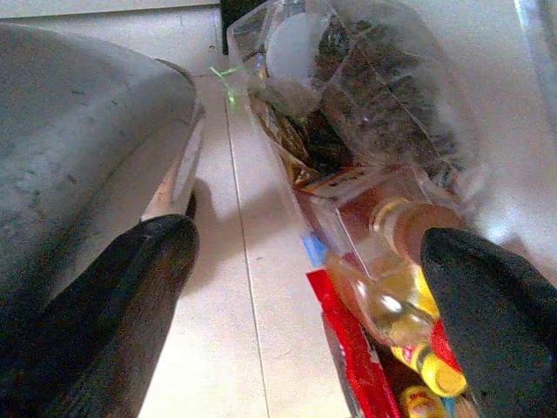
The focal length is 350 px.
The depth at the spot at (252, 375) is 0.637 metres.
In terms of distance to the camera, between the spot at (232, 268) and the spot at (29, 201) the larger belongs to the spot at (232, 268).
Out of the spot at (224, 300) and the spot at (16, 225), the one further from the camera is the spot at (224, 300).
The actual distance between the spot at (170, 251) and the spot at (232, 268) is close to 0.561 metres.
The spot at (170, 251) lies at roughly 0.081 metres from the camera.
